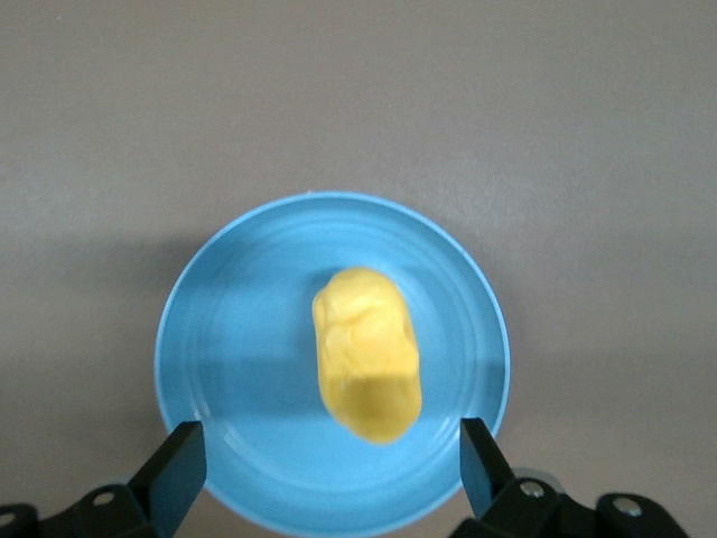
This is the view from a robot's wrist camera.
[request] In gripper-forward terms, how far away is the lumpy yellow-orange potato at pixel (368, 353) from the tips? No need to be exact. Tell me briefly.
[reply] About 5cm.
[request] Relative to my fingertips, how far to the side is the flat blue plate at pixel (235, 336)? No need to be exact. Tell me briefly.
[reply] Close to 6cm left.
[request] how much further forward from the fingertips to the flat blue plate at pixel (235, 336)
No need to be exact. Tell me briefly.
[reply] Still 9cm.
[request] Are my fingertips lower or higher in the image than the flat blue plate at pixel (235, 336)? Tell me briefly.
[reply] In the image, the fingertips appear lower than the flat blue plate at pixel (235, 336).
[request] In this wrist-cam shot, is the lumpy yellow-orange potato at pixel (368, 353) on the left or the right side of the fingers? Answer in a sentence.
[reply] That's right.
